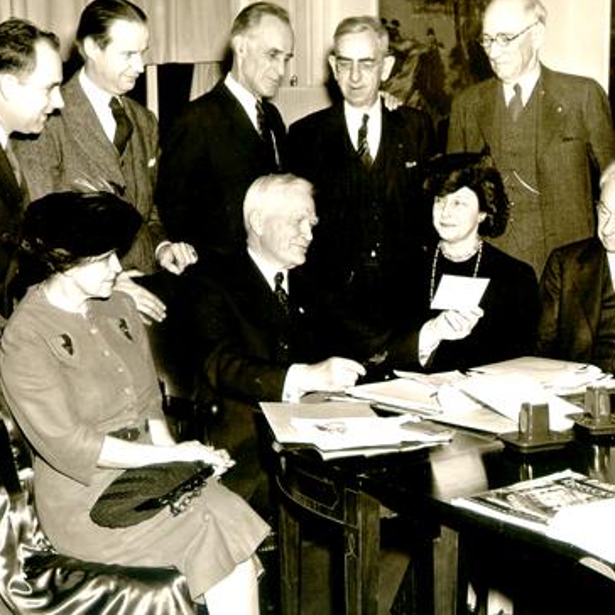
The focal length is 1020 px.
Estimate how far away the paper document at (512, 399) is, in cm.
246.9
